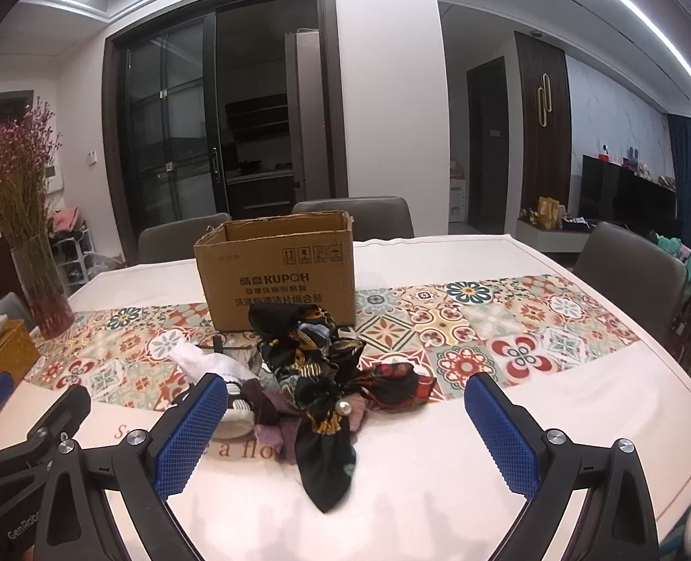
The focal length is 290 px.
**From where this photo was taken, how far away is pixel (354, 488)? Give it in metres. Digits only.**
0.214

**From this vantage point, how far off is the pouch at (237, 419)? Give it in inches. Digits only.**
9.5

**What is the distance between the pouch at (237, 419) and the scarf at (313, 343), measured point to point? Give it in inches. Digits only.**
4.2

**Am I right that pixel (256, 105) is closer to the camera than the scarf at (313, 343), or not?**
nope

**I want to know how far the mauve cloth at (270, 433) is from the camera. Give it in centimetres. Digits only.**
24.0

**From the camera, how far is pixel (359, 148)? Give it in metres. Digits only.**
1.473

